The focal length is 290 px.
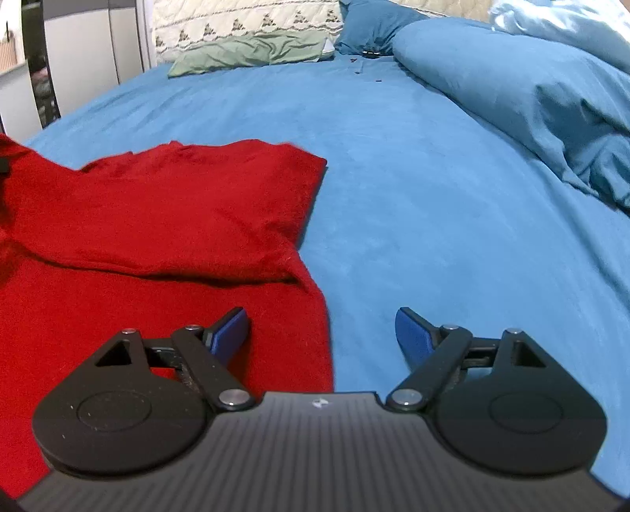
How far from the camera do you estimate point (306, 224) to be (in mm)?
240

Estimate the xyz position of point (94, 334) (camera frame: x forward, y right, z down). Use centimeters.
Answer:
(14.5, -14.8, 4.9)

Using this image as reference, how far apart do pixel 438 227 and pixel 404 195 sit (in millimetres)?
53

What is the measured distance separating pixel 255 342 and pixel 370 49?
4.711ft

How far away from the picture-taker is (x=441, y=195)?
0.276 m

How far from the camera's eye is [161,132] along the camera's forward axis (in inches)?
18.32

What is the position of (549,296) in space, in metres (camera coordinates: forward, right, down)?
(0.183, 0.183, 0.030)

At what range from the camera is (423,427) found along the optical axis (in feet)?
0.171

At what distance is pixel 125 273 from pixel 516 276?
0.302 m

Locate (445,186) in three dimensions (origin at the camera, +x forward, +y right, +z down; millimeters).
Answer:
(288, 133, -78)

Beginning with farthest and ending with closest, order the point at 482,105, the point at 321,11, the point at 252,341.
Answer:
the point at 321,11 → the point at 482,105 → the point at 252,341

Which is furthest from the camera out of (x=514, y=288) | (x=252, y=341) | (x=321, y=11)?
(x=321, y=11)

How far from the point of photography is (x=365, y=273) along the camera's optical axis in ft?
0.659

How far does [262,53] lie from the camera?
97.3 centimetres

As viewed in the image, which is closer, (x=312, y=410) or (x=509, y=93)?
(x=312, y=410)

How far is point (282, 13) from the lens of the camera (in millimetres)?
1027

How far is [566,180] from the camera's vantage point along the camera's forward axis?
26.8 cm

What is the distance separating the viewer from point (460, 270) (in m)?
0.205

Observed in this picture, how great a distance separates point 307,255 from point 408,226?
0.093 m

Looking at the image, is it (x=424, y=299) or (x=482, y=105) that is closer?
(x=424, y=299)

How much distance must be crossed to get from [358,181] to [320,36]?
3.707ft

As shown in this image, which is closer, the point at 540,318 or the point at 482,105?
the point at 540,318
